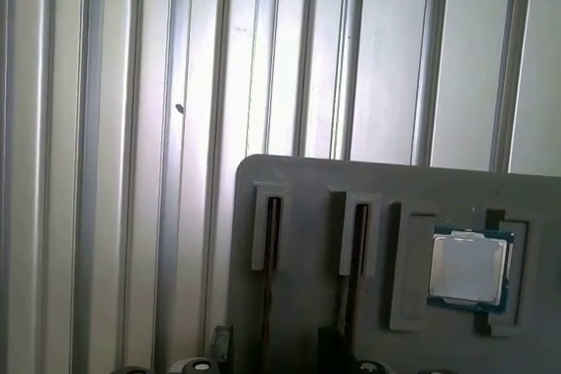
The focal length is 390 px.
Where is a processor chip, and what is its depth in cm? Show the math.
Location: (470, 262)
Edges: (430, 265), (508, 273)
Span in pixels = sqrt((508 - 430)**2 + (273 - 265)**2) = 78 px
Actual span ~ 3.4 cm
Distance = focal length * actual span / span in pixels = 390 * 3.4 / 78 = 17.0 cm
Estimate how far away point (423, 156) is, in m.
0.184
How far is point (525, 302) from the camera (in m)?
0.174
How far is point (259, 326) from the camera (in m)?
0.181
